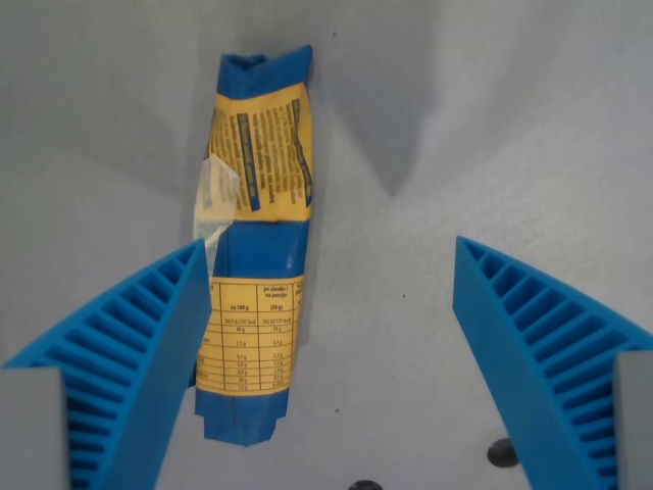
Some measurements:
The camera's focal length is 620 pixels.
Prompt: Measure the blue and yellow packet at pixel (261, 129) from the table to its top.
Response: Its top is 35 millimetres up.

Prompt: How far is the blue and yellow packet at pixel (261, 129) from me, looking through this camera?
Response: Estimated at 197 millimetres.

